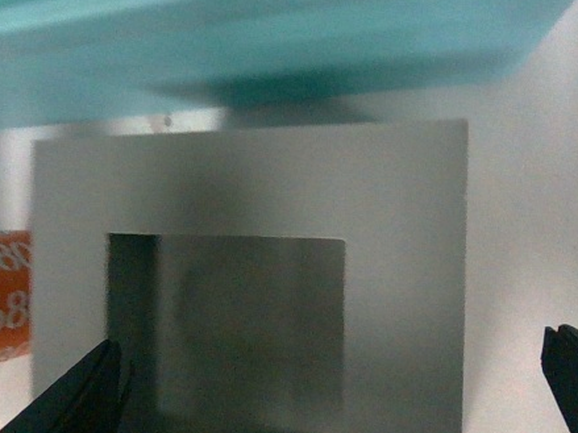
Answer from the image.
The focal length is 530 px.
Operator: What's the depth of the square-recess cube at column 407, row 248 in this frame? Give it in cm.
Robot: Somewhere near 9.5 centimetres.
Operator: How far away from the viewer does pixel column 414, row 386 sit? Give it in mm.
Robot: Maybe 93 millimetres.
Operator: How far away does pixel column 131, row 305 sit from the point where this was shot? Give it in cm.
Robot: Approximately 11.7 centimetres.
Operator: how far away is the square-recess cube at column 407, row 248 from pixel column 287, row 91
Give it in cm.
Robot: I'd say 8.7 centimetres.
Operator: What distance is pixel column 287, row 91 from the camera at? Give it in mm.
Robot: It's 166 millimetres away.
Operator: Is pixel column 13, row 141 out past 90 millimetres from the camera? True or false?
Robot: true
